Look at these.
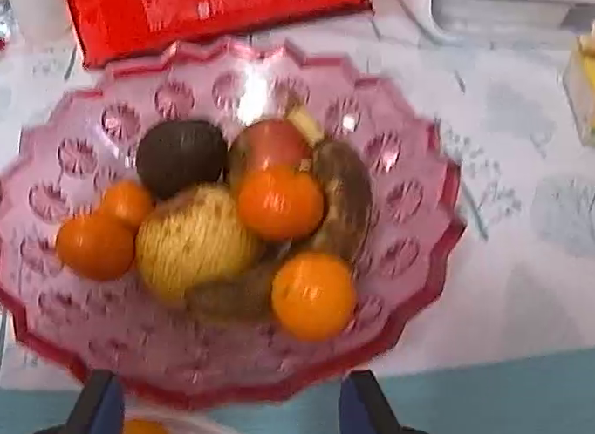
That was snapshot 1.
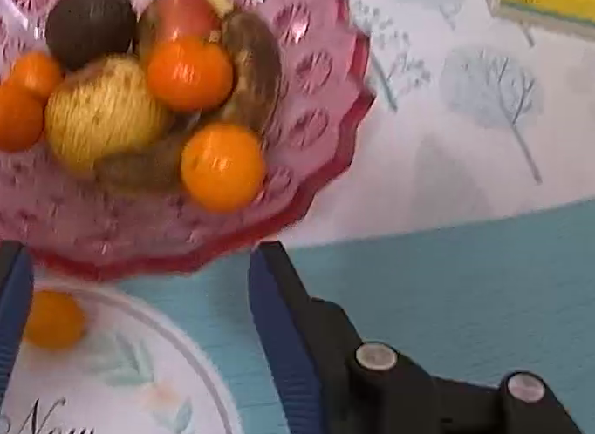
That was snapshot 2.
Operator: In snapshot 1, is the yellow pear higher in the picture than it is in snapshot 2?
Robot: no
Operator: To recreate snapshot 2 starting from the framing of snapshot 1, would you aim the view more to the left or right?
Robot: right
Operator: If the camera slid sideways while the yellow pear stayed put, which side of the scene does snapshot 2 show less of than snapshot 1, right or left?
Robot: left
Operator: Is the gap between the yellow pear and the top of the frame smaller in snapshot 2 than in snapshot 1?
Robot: yes
